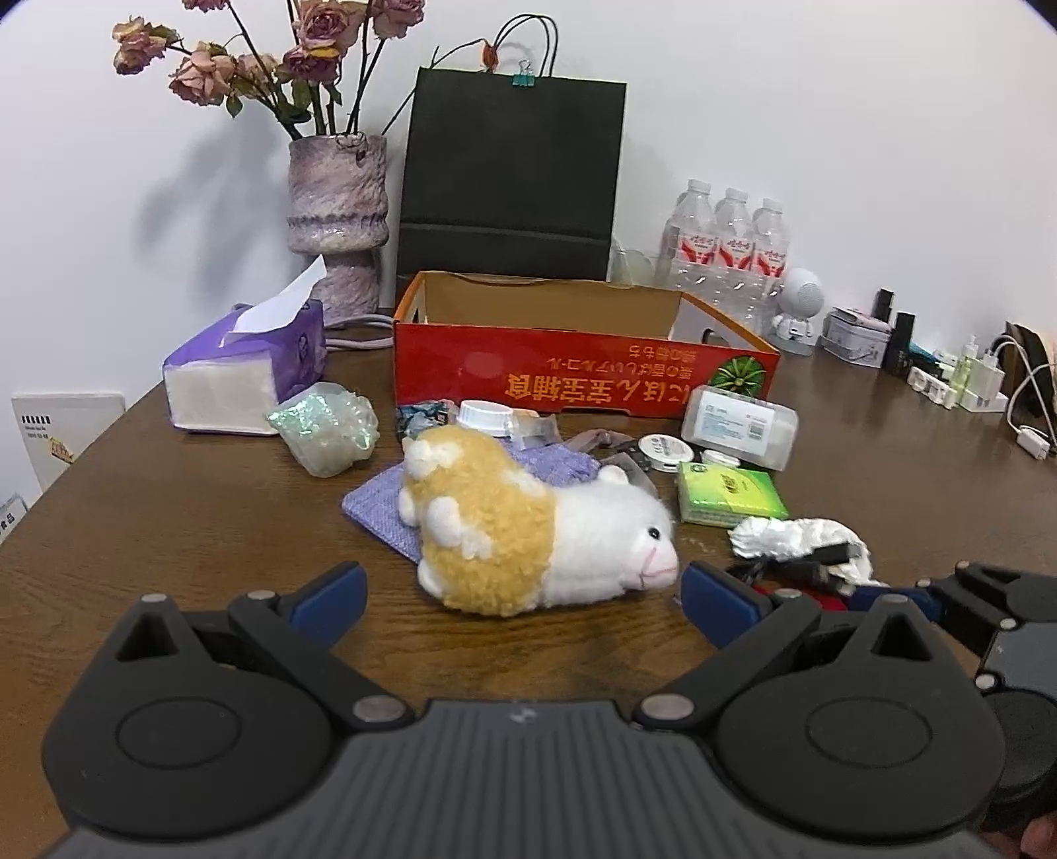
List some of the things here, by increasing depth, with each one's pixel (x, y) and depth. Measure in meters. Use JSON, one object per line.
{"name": "yellow white plush toy", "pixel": [497, 539], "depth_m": 0.185}
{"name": "crumpled white tissue", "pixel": [784, 540], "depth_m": 0.243}
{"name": "purple cloth", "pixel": [373, 505], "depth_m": 0.255}
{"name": "purple tissue pack", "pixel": [216, 381], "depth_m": 0.303}
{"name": "clear plastic container", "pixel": [762, 433], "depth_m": 0.324}
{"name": "purple cloth", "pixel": [296, 352], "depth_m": 0.352}
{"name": "dried pink rose", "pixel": [321, 66], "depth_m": 0.361}
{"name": "red cardboard box", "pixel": [547, 345], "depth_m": 0.367}
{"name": "dried pink rose", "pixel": [251, 78], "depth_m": 0.368}
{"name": "marbled flower vase", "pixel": [339, 197], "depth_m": 0.494}
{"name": "black paper bag", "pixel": [501, 177], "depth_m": 0.517}
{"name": "plastic water bottle", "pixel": [689, 242], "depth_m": 0.615}
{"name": "plastic water bottle", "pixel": [771, 237], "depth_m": 0.622}
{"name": "plastic water bottle", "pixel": [736, 290], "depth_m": 0.663}

